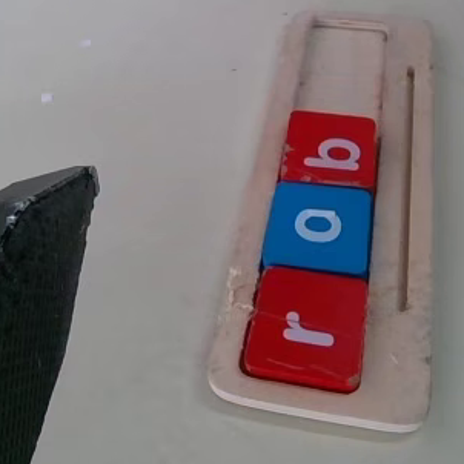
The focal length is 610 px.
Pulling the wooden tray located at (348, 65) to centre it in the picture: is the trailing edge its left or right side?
right
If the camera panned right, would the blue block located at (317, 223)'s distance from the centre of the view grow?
no
